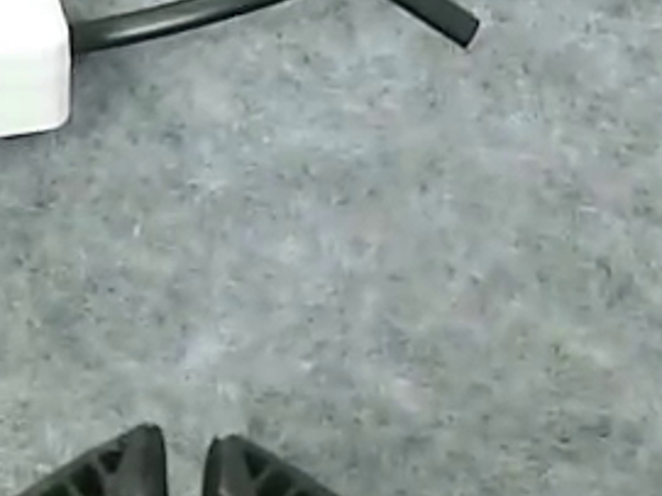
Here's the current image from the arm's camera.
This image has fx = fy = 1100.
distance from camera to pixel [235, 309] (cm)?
It's about 17.9 centimeters away.

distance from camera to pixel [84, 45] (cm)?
It's about 18.8 centimeters away.

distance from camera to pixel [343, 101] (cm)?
It's about 19.9 centimeters away.

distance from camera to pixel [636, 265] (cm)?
It's about 20.0 centimeters away.

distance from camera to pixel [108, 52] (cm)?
It's about 19.2 centimeters away.

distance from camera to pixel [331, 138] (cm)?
It's about 19.5 centimeters away.

